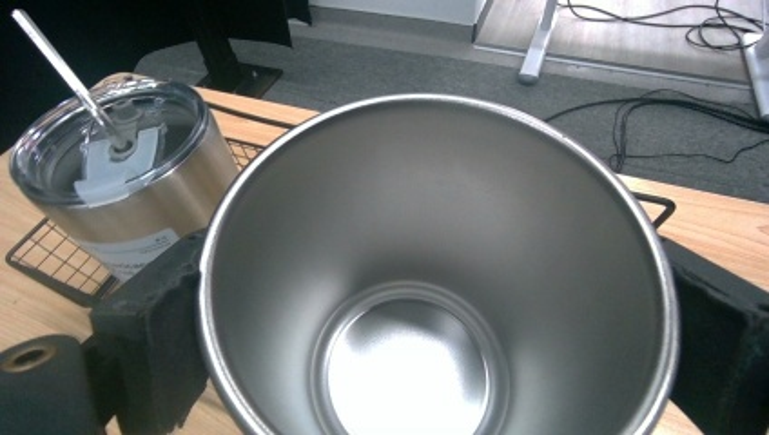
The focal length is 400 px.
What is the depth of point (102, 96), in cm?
19.9
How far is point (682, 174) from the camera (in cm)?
118.1
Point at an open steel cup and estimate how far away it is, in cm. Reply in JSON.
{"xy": [436, 272], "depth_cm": 11.1}
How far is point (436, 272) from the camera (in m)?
0.111
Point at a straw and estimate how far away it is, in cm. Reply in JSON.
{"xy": [64, 67], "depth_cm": 17.4}
